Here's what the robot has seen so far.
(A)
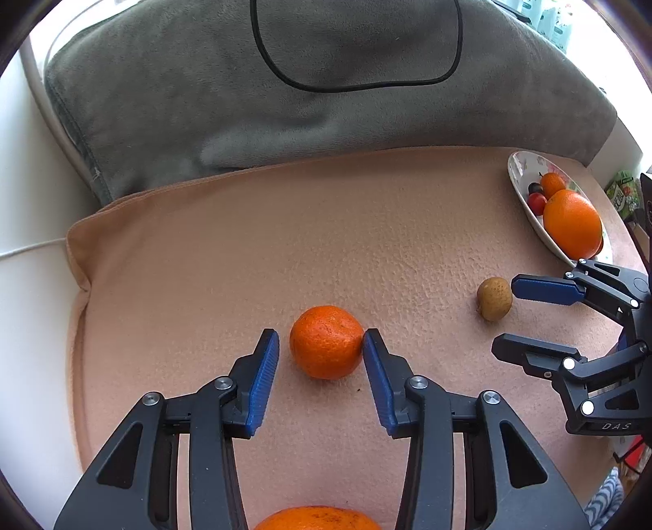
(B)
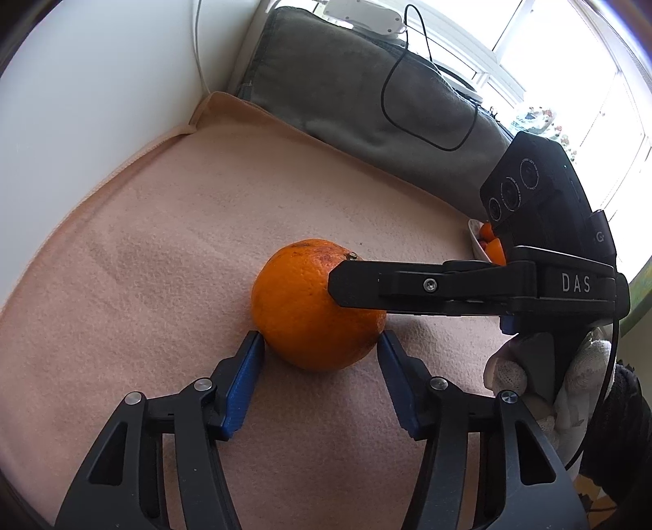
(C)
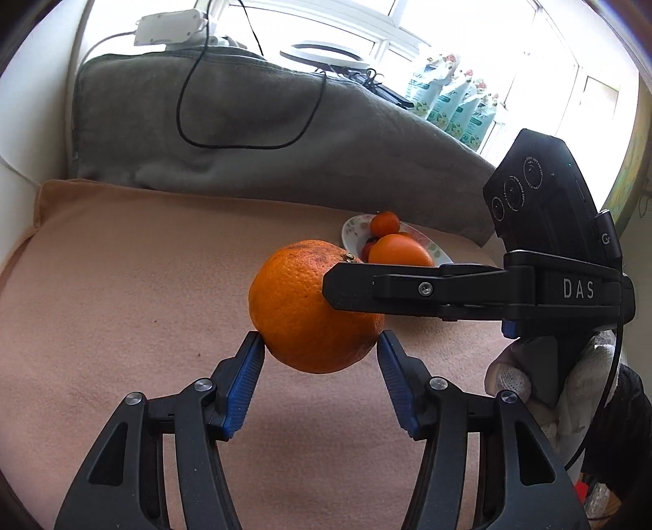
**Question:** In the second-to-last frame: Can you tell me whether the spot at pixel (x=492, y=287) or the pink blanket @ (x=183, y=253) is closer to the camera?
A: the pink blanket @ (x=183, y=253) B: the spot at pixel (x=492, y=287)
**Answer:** B

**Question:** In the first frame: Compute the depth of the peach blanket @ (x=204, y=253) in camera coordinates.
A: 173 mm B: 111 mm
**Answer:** A

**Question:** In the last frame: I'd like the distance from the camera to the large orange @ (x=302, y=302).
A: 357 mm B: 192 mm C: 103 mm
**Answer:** C

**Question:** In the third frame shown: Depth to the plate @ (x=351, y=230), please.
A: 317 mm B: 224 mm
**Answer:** A

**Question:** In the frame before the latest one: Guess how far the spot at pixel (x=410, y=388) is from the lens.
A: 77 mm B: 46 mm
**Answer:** A

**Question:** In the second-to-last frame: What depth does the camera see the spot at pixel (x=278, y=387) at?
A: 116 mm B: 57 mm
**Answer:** A

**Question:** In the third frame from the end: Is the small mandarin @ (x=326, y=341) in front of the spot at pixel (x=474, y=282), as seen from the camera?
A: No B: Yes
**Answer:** B

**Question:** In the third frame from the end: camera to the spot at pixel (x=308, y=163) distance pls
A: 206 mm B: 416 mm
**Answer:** A

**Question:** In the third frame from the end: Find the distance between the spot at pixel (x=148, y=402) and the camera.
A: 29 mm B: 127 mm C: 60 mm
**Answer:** C

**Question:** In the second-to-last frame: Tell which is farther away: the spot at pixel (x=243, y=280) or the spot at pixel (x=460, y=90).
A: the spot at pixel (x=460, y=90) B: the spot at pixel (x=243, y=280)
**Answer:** A

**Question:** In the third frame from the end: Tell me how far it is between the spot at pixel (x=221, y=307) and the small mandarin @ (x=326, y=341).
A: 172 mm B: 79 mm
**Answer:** B

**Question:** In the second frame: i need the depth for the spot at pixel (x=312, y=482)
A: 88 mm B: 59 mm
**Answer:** A

